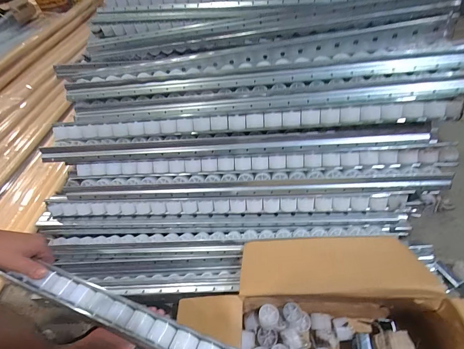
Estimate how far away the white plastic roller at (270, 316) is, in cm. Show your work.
Edge pixels: (269, 303), (269, 329)
Real span ≈ 4.5 cm
Span in pixels = 329 − 303 = 26 px
Focal length ≈ 260 px
Distance from the camera = focal length × real span ÷ span in pixels = 260 × 4.5 ÷ 26 = 45.0 cm
